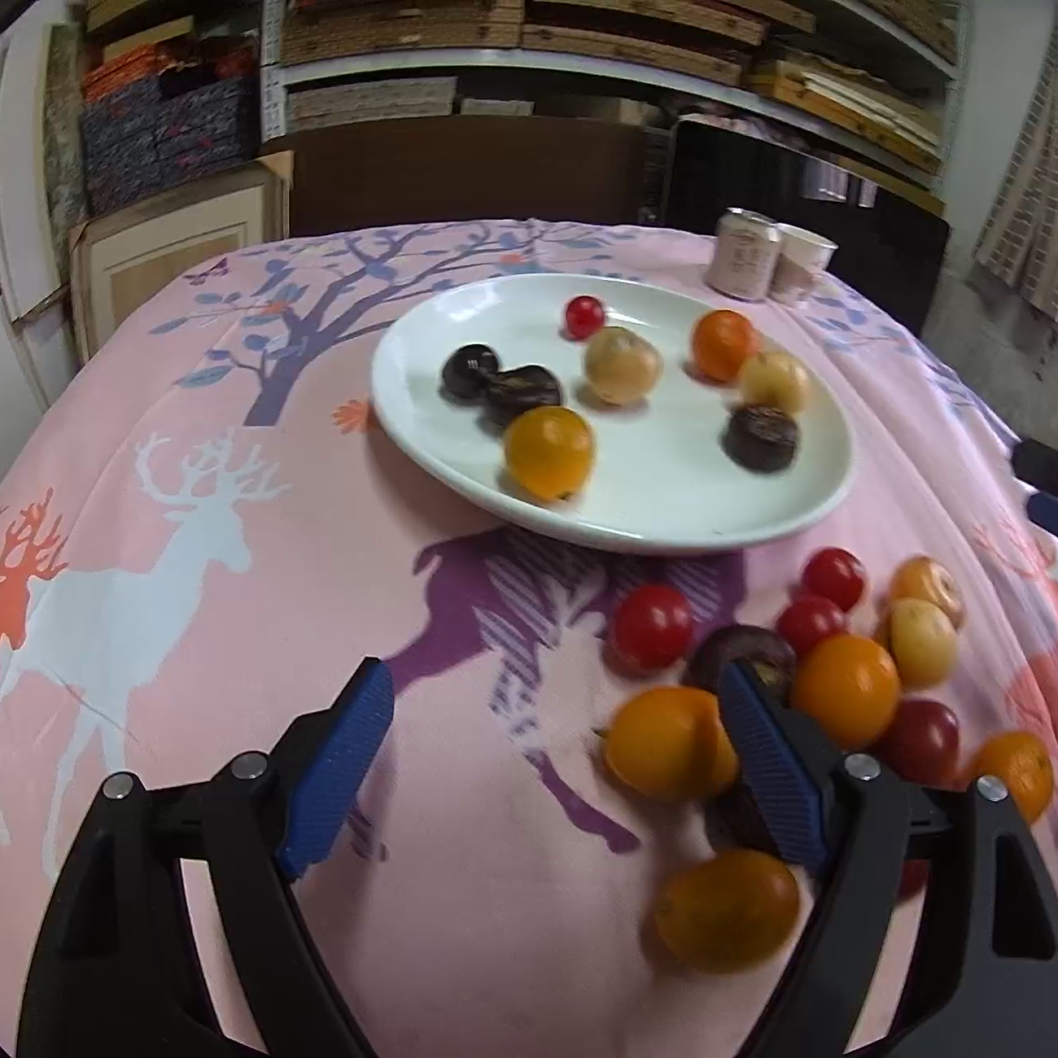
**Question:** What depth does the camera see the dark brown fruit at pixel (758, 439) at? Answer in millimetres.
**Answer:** It's about 231 millimetres away.

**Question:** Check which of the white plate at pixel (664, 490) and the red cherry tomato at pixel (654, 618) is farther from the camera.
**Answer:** My answer is the white plate.

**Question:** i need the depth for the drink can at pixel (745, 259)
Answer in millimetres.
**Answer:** Depth: 411 millimetres.

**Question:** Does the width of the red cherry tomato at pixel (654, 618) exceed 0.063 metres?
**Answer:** no

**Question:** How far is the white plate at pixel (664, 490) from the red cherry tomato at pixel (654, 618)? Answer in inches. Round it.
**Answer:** Roughly 3 inches in a straight line.

